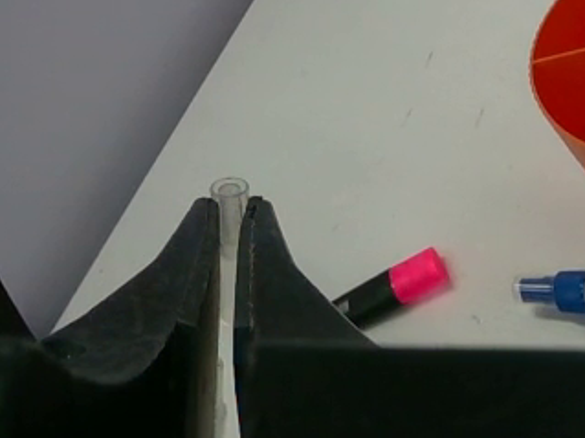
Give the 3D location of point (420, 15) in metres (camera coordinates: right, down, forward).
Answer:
(0.112, -0.177, 0.614)

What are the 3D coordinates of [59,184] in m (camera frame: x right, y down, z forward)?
(-0.249, -0.037, 0.760)

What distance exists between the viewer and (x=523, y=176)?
468 millimetres

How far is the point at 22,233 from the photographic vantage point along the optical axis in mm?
744

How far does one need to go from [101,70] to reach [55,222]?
0.563ft

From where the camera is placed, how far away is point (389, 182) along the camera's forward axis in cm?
54.0

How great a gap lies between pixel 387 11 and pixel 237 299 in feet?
1.951

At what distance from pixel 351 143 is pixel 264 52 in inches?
8.25

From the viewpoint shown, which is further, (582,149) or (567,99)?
(567,99)

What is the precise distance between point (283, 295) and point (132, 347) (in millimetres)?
25

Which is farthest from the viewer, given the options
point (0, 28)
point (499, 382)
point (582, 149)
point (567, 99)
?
point (0, 28)

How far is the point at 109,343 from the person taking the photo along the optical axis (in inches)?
3.08

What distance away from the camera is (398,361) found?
3.5 centimetres

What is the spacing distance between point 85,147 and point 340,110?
1.010 ft

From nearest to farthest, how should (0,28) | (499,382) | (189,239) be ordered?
(499,382) → (189,239) → (0,28)

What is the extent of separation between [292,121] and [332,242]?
0.154 m

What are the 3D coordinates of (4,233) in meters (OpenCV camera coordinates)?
(-0.295, 0.015, 0.730)

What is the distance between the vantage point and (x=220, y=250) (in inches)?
4.59

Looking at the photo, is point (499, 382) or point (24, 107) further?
point (24, 107)

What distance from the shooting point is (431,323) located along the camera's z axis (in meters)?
0.459

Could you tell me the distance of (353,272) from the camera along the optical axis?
0.520 meters

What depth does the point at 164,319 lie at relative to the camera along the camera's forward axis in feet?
0.284

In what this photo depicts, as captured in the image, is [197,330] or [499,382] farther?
[197,330]
